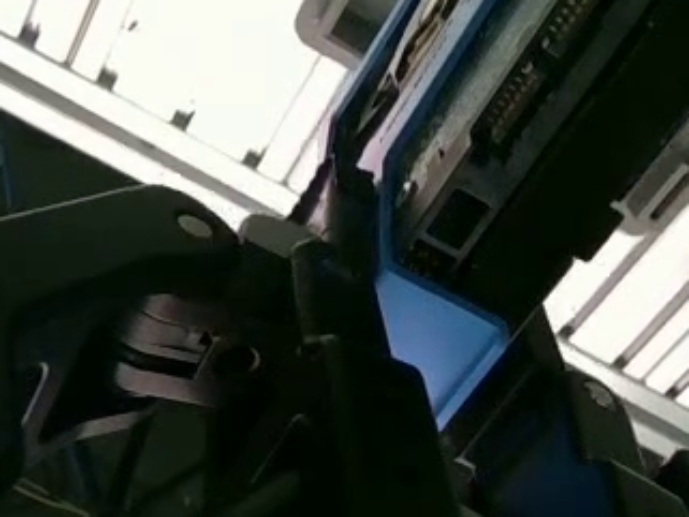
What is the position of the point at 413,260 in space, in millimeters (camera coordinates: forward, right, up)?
(124, 10, 0)

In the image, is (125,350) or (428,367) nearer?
(125,350)

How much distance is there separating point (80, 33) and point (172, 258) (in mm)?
347

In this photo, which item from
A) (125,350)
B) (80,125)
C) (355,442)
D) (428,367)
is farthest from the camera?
(80,125)

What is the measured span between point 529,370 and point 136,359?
0.195ft

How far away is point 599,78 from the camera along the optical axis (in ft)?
0.357

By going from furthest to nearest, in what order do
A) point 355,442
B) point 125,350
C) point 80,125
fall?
point 80,125, point 125,350, point 355,442

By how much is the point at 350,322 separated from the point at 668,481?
5.0 cm

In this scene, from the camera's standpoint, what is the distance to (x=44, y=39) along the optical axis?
16.32 inches

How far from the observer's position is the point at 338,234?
12.8cm

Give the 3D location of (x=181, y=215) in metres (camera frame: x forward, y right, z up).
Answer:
(0.110, -0.021, 0.005)

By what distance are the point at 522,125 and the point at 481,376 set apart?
37 mm

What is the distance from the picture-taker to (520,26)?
0.402 ft

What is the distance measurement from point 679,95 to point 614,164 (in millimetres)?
12

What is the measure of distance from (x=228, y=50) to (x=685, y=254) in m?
0.260

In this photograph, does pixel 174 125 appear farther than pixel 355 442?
Yes

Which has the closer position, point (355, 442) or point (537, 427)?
point (355, 442)

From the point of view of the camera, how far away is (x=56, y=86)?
424 millimetres

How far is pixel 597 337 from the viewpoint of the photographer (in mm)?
481

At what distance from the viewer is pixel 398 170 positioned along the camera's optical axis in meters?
0.147

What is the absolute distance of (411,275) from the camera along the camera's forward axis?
0.396 ft

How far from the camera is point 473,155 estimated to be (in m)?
0.119

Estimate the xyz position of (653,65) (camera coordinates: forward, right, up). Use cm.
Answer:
(10.6, 3.8, 2.4)
